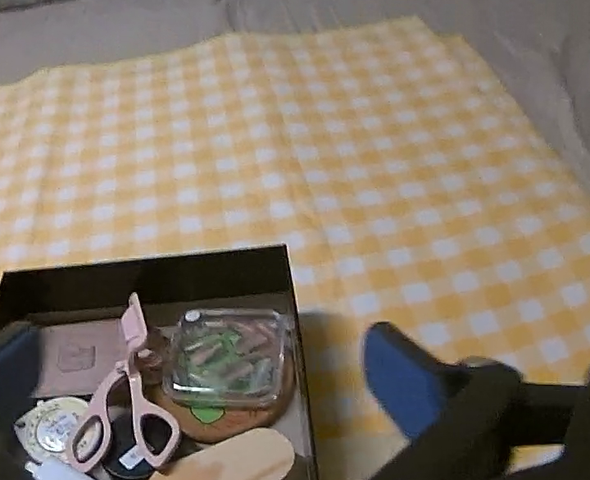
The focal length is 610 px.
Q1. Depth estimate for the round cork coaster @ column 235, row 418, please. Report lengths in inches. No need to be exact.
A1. 15 in

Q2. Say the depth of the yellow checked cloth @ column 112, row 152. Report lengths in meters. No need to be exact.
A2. 0.61 m

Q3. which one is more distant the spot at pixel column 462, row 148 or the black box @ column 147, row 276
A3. the spot at pixel column 462, row 148

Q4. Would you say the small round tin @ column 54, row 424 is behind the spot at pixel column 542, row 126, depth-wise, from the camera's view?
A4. no

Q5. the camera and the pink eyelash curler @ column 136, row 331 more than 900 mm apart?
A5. no

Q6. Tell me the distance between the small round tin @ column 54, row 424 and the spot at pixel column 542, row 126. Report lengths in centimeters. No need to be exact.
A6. 53 cm

